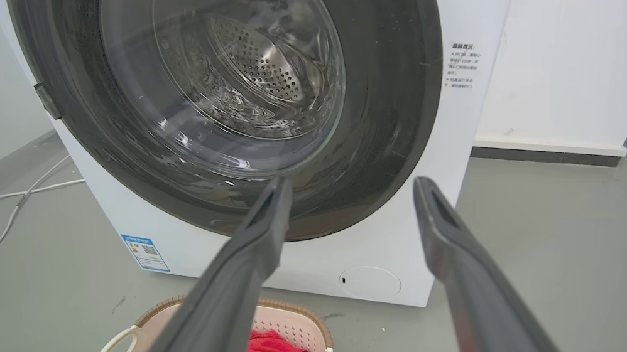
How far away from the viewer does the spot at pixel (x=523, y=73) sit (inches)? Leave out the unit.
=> 32.2
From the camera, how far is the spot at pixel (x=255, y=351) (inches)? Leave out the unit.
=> 18.7
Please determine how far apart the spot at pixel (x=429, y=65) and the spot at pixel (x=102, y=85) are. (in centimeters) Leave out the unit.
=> 40.5
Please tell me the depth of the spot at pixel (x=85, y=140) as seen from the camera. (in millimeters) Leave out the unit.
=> 459
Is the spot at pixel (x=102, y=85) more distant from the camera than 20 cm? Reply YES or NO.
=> YES
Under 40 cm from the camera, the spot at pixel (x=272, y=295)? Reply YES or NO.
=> NO
